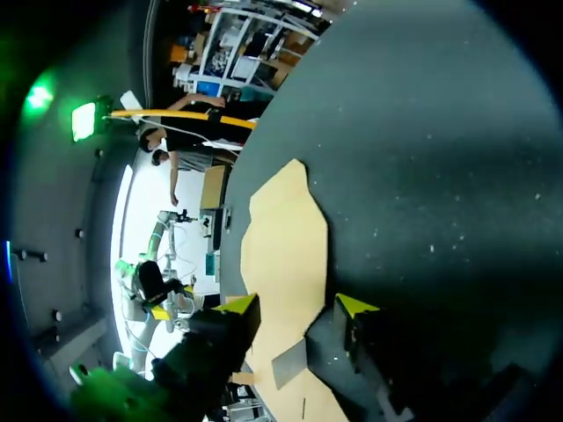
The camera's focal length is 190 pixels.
**Question:** How much greater is the camera distance to the spot at (188,252) than to the spot at (347,306)? Roughly is fine. Tell me briefly.
**Answer:** by 262 cm

**Question:** How far from the camera would you say the spot at (258,221) is? Roughly is fine. Tell me briefly.
**Answer:** About 30 cm.

**Question:** Tell me the distance from the viewpoint to the spot at (402,184). Roughly is fine. Tell me briefly.
**Answer:** I'd estimate 9 cm.

**Question:** Any idea how far the spot at (258,221) is from the spot at (335,208)? Roughly is fine. Tell me briefly.
**Answer:** Around 18 cm.

